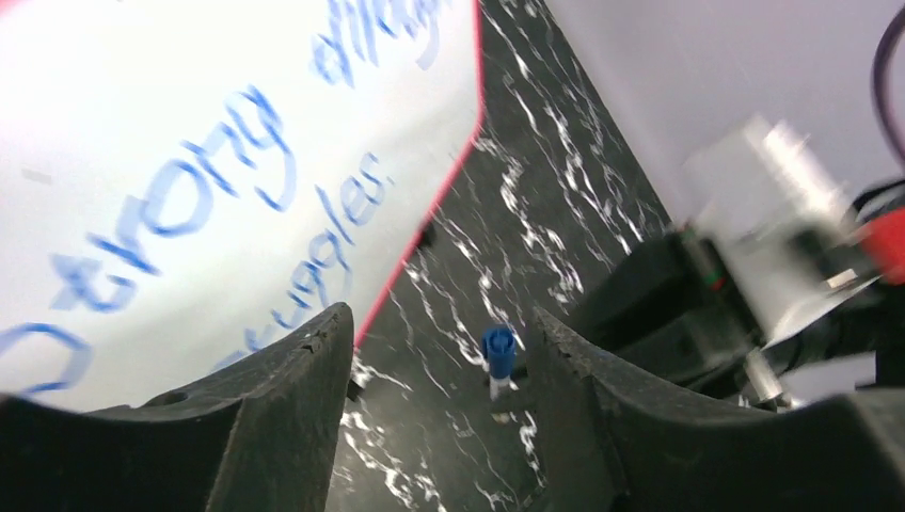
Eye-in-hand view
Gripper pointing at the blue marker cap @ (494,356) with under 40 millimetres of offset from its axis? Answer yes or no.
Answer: no
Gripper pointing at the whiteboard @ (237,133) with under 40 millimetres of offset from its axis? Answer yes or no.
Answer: no
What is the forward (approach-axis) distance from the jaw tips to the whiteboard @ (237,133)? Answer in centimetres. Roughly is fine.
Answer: 9 centimetres
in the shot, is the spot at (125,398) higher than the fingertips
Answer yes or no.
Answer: no
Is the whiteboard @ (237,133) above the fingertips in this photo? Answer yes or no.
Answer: yes
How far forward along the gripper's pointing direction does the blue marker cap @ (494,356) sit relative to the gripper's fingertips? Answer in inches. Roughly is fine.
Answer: 1 inch
